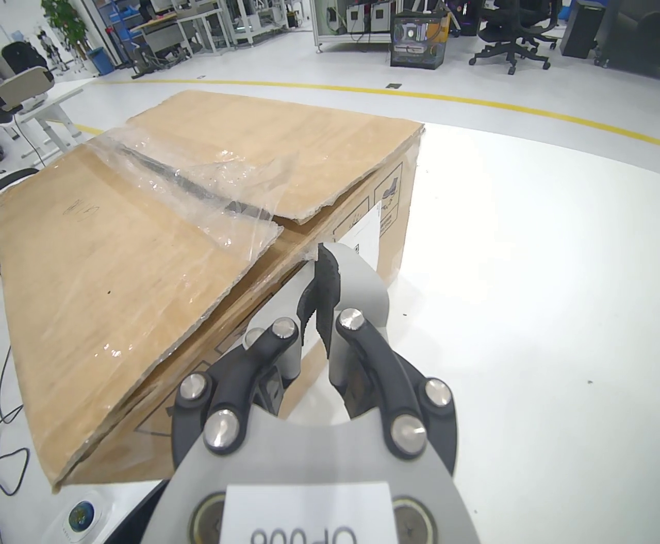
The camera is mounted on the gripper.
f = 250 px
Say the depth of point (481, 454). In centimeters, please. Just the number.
17.8

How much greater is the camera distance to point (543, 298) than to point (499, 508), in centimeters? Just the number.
8.3

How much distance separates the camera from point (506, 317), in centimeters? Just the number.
23.5

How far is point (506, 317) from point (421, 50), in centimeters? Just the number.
302.5

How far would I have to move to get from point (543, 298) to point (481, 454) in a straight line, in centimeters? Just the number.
16.5

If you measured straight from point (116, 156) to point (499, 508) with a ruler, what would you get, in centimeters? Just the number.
39.5

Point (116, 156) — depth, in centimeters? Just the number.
19.6

